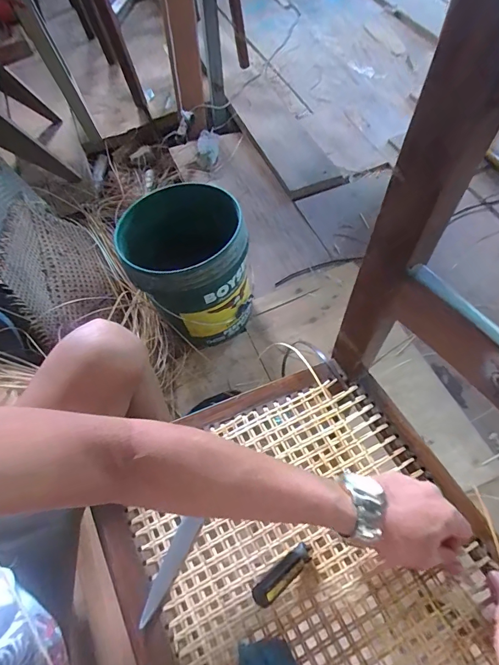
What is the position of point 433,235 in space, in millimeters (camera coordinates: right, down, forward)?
(156, -82, 326)

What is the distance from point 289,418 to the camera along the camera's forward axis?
506 mm

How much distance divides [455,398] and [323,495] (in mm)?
749

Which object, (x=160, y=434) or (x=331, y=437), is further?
(x=331, y=437)

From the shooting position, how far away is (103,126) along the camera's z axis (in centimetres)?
191.7

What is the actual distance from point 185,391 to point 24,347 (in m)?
0.379

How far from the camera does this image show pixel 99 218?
4.501 ft

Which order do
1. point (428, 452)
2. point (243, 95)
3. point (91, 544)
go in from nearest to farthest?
1. point (428, 452)
2. point (91, 544)
3. point (243, 95)

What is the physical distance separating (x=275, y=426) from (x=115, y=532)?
0.241 m

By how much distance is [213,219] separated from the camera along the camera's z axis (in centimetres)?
98.3

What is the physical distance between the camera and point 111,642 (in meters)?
0.593

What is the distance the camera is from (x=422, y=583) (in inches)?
16.31

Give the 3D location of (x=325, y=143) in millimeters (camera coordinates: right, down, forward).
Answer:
(286, -716, 1460)

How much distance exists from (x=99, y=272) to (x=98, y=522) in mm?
805

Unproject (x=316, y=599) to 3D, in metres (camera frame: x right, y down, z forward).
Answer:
(0.071, 0.285, 0.412)

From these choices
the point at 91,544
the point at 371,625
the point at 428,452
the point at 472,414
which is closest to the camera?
the point at 371,625

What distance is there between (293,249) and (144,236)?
482 mm

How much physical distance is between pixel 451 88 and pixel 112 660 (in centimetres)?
80.8

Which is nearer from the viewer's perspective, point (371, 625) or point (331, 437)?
point (371, 625)

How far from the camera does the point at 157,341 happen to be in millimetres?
1030

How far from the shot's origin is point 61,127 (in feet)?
5.747

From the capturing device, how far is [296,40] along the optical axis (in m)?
1.870

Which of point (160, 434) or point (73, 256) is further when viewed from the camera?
point (73, 256)
